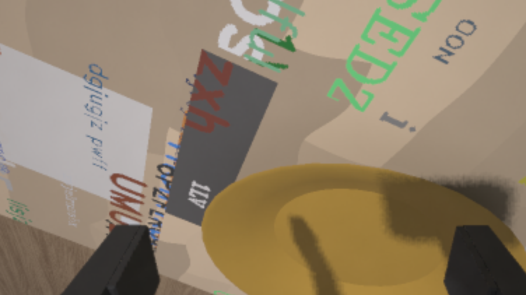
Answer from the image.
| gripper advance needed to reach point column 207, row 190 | 0.121 metres |
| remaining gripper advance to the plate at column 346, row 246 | 0.108 metres |
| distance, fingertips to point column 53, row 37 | 0.156 metres |
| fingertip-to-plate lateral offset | 0.028 metres right |
